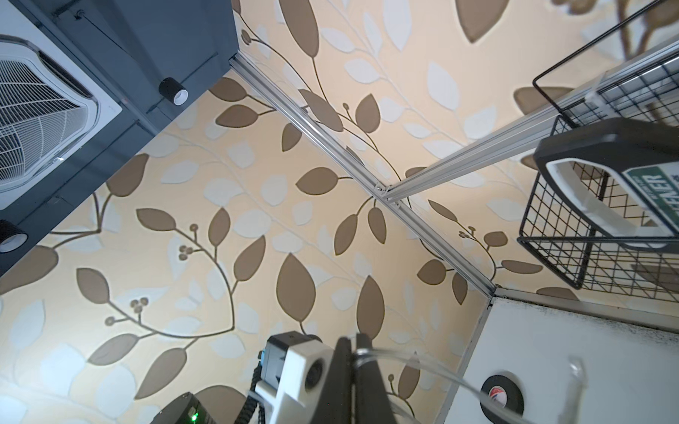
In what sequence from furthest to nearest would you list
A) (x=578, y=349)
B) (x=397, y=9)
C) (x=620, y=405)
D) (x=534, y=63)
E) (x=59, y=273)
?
1. (x=59, y=273)
2. (x=578, y=349)
3. (x=620, y=405)
4. (x=397, y=9)
5. (x=534, y=63)

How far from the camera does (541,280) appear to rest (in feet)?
1.805

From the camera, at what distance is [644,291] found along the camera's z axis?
14.67 inches

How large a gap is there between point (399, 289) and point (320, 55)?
573mm

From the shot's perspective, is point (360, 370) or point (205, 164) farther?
point (205, 164)

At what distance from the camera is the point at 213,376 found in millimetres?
575

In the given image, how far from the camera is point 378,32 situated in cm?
35.1

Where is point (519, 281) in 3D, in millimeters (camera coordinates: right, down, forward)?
(456, 164, 620)

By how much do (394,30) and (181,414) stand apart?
1.464 ft

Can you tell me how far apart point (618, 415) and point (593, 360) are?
0.081m

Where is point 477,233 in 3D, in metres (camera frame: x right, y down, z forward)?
(0.322, 0.045, 0.572)

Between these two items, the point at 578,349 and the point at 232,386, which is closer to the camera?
the point at 578,349

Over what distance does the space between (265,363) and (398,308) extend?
1.837ft

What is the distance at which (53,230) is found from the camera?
1.766ft

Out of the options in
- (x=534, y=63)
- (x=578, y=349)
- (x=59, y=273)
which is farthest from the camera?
(x=59, y=273)

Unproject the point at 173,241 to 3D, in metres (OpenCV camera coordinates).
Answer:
(-0.378, 0.063, 0.589)

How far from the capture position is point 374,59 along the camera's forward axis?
0.391 m

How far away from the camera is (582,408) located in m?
0.419

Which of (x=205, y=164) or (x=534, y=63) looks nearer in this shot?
(x=534, y=63)

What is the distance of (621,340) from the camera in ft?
1.397

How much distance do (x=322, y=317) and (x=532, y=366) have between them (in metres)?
0.471

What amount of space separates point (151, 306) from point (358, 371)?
0.656 meters

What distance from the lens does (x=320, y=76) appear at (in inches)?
20.09
